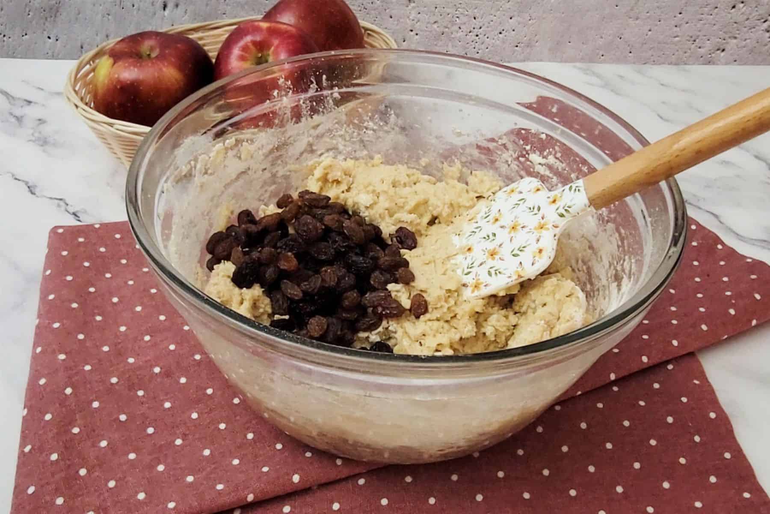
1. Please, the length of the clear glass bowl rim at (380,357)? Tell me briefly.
Around 0.230 m long.
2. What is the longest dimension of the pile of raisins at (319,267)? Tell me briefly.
About 0.113 m.
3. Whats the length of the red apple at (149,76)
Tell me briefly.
Roughly 0.074 m at its longest.
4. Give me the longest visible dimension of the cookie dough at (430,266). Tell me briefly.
Roughly 0.180 m.
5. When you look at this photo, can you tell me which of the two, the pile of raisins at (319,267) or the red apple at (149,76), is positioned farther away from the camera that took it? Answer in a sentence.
The red apple is the farther one.
